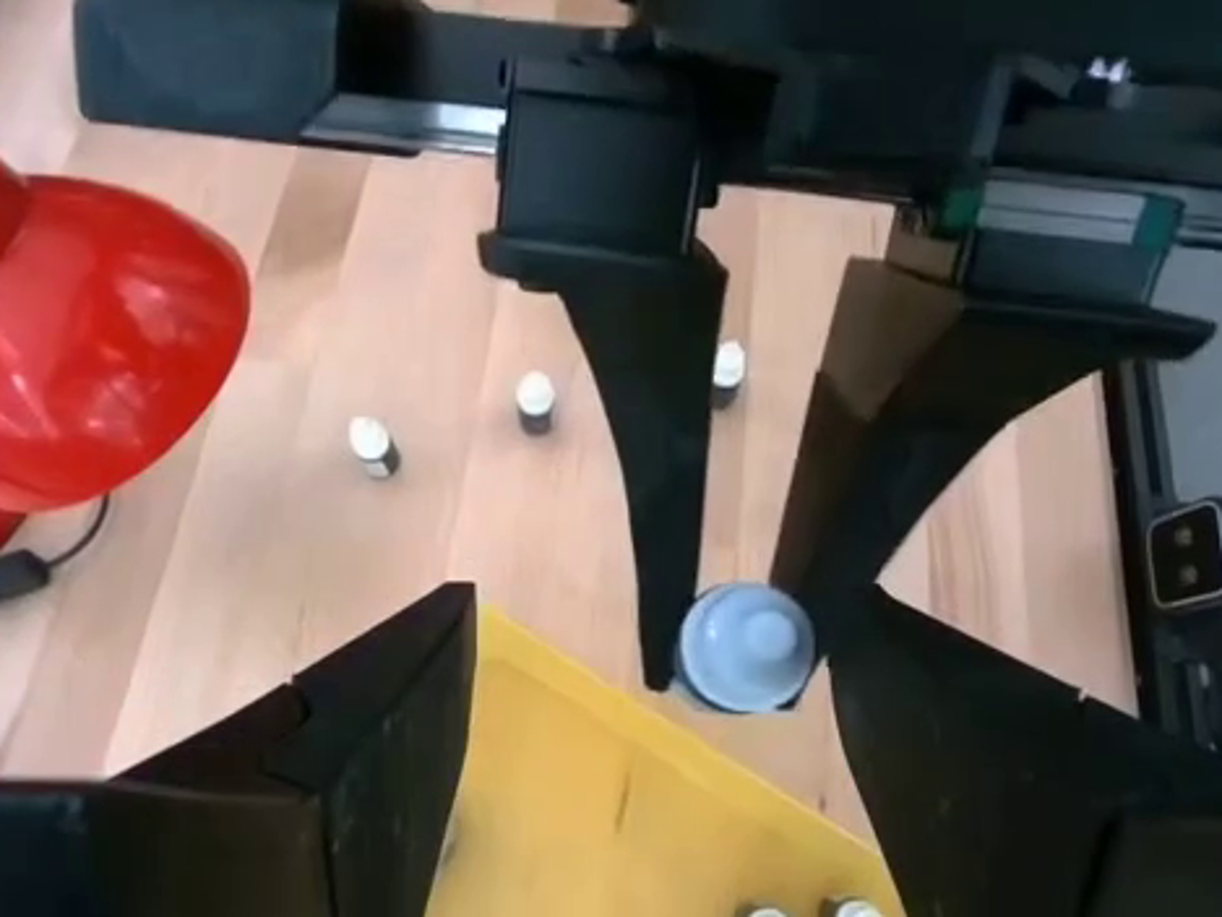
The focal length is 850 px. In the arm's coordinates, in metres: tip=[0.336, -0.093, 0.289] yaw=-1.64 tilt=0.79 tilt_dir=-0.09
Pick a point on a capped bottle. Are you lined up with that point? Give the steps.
Capped bottle: at (746, 644)
Where the gripper would land if lowered straight down: (565, 800)
Gap right in the picture ≈ 0.016 m
Gap up in the picture ≈ 0.000 m
Picture right, in the arm's axes = (cos(yaw), sin(yaw)) = (cos(-1.64), sin(-1.64)) = (-0.069, -0.998)
Picture up, in the arm's axes = (-sin(yaw), cos(yaw)) = (0.998, -0.069)
Move = gap right × picture right + gap up × picture up = 0.016 × (-0.069, -0.998) + 0.000 × (0.998, -0.069) = (-0.001, -0.016) m
Target = tip + move = (0.336, -0.093) + (-0.001, -0.016) = (0.335, -0.109) m
Distance to move = √((-0.001)² + (-0.016)²) = 0.016 m
Lined up (within 0.02 m)? 0.016 < 0.02, so yes
